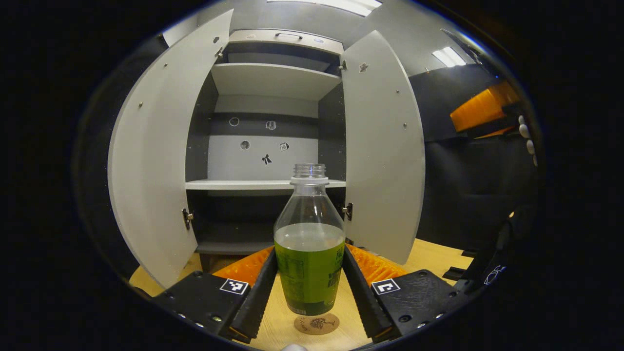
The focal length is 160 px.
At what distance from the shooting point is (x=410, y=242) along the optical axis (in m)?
0.24

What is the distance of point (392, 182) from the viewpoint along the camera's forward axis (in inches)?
11.58

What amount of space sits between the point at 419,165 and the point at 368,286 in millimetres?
249

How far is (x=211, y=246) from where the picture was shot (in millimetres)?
319

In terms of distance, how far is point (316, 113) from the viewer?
0.67 m

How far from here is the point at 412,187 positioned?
24.6 centimetres

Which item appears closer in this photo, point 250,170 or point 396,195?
point 396,195

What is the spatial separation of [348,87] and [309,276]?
0.54 metres

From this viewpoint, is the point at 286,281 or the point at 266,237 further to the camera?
the point at 266,237

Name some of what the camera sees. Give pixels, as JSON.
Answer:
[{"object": "clear uncapped bottle", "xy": [309, 263]}, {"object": "round cork coaster", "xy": [317, 323]}]

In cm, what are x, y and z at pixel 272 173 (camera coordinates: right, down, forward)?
(-15.6, -1.8, 61.7)

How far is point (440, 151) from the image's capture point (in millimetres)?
840

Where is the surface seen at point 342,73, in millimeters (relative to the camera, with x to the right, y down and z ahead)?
(114, -423, 435)

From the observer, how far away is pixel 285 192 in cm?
62.1

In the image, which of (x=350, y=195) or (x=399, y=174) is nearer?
(x=399, y=174)

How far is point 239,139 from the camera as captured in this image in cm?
55.6

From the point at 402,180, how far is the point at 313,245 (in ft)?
0.82

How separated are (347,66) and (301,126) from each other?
355 mm
